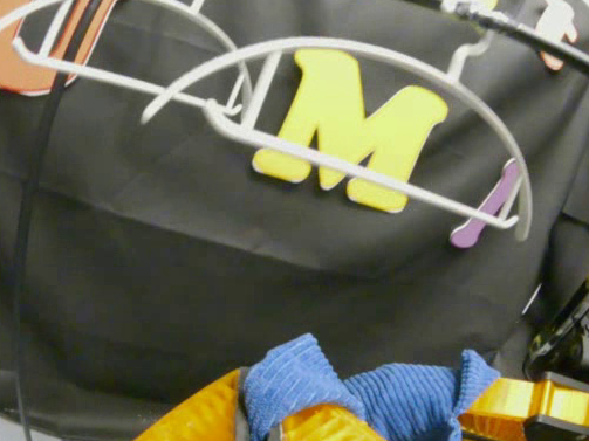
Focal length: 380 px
How far from the camera would you say the spot at pixel (90, 394) is?
Measured from the camera, the spot at pixel (90, 394) is 71.1 centimeters away.
So how far away from us is the spot at pixel (370, 118) in this picture?
In this image, the depth of the spot at pixel (370, 118) is roughly 63.8 centimeters.
In this image, which is closer: the spot at pixel (430, 32) or the spot at pixel (268, 435)?
From the camera's viewpoint, the closer of the spot at pixel (430, 32) and the spot at pixel (268, 435) is the spot at pixel (268, 435).
Report the depth value at the spot at pixel (416, 131).
The distance between the lens and the spot at pixel (416, 131) is 66.0 centimeters.
distance camera the spot at pixel (102, 374)
The camera is separated from the spot at pixel (102, 374) by 69.4 centimeters.
Tell me the distance between the camera and the spot at pixel (115, 381).
The depth at the spot at pixel (115, 381) is 70.8 centimeters.
